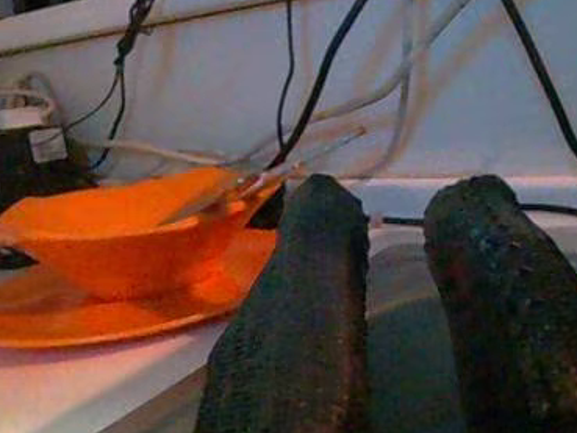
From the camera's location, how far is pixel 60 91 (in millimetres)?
748

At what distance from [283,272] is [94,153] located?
2.221 ft

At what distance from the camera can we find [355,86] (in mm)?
488

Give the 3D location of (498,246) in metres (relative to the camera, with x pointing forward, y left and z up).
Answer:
(0.077, -0.026, -0.004)

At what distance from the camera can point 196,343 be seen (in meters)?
0.343

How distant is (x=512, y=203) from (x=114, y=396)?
0.250 m

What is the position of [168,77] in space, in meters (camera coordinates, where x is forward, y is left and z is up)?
(0.621, 0.118, 0.137)

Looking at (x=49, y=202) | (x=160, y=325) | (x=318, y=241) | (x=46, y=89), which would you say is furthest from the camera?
(x=46, y=89)

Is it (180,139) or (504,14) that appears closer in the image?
(504,14)

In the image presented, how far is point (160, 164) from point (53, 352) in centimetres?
32.5

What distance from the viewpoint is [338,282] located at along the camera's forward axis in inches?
2.89

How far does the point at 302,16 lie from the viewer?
50.1cm

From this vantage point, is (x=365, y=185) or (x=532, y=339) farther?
(x=365, y=185)

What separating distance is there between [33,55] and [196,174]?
371 mm

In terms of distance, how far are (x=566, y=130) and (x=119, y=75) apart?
0.463 metres

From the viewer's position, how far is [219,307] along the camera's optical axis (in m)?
0.373

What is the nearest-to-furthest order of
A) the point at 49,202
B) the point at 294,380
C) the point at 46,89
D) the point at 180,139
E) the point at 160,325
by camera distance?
the point at 294,380
the point at 160,325
the point at 49,202
the point at 180,139
the point at 46,89

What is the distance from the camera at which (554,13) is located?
38.6cm

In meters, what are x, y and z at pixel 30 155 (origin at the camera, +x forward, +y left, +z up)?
(0.676, 0.267, 0.065)

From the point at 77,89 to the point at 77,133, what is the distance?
0.050 meters

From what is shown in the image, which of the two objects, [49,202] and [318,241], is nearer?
[318,241]

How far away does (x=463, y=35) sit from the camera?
0.429 meters

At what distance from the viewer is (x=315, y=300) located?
2.72 inches
